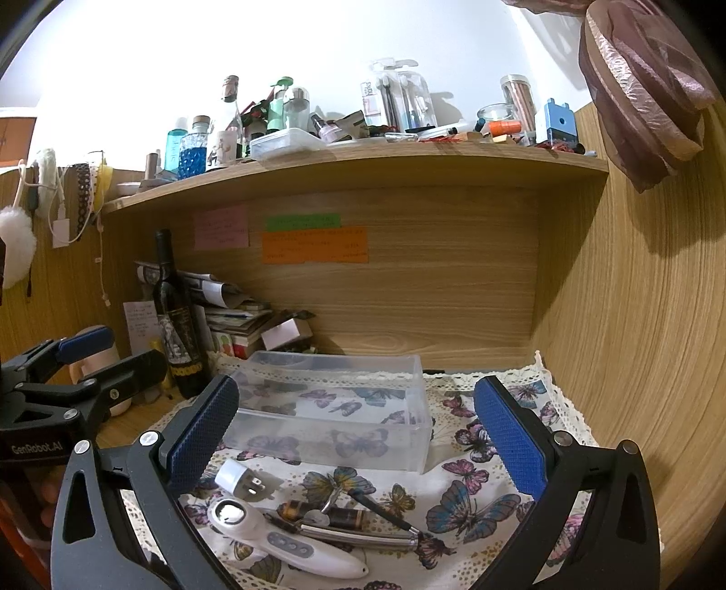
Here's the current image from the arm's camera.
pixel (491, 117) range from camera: 30 centimeters.
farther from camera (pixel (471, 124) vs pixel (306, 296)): Pixel (306, 296).
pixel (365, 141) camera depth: 25 centimeters.
